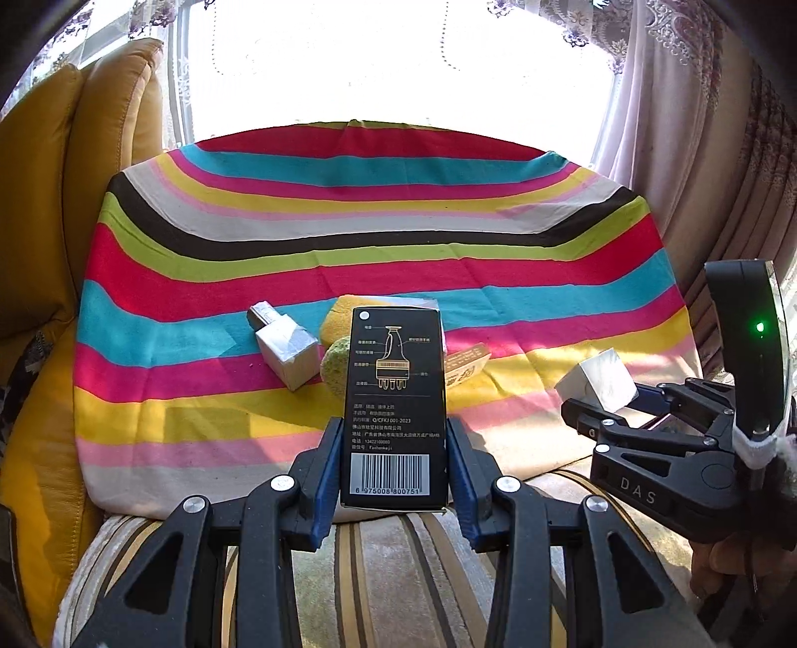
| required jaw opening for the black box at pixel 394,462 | 3.6 centimeters. |
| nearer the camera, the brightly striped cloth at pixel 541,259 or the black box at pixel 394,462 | The black box. |
